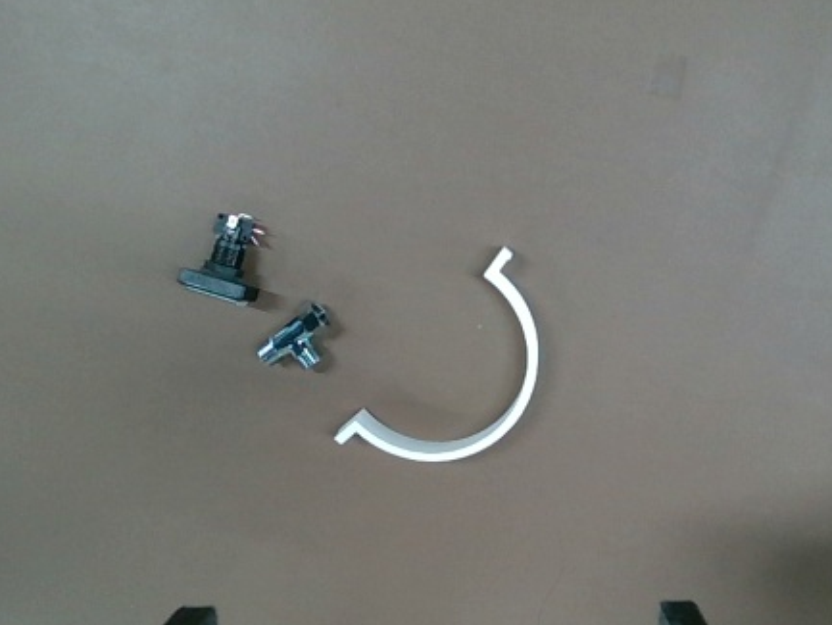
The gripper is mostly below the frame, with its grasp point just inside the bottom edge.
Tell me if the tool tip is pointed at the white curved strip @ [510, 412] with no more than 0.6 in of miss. no
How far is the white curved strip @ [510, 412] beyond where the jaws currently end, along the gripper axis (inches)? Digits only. 15.6
